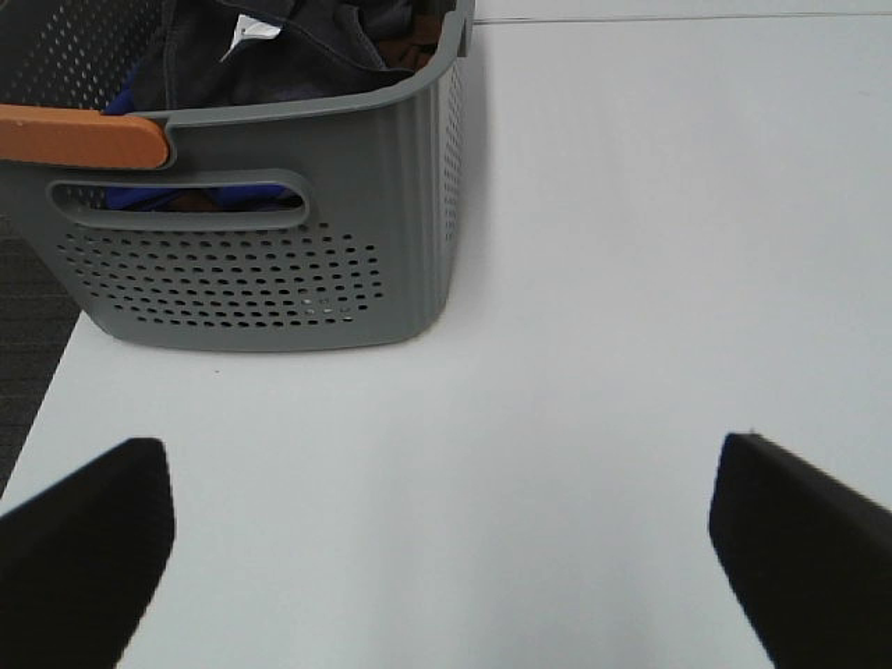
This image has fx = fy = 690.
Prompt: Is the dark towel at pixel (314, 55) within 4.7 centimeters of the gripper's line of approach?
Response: No.

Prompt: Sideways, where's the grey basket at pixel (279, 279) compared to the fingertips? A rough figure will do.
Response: Centering the tool tip on the grey basket at pixel (279, 279) calls for a sideways translation of 8 centimeters left.

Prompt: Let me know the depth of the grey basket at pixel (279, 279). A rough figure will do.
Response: From the viewpoint of this photo, the grey basket at pixel (279, 279) is 37 centimeters away.

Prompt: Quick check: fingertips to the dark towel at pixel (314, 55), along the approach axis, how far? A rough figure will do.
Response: The along-axis distance from the fingertips to the dark towel at pixel (314, 55) works out to 36 centimeters.

